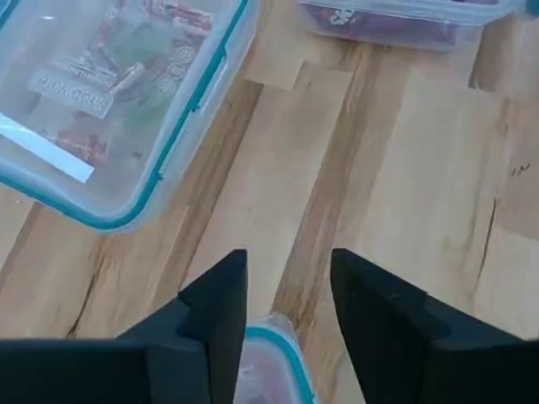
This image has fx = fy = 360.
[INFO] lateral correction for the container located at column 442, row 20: right
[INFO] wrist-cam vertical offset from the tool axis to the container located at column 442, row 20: 9 centimetres up
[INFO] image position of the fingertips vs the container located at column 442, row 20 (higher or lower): lower
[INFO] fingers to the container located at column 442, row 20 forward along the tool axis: 17 centimetres
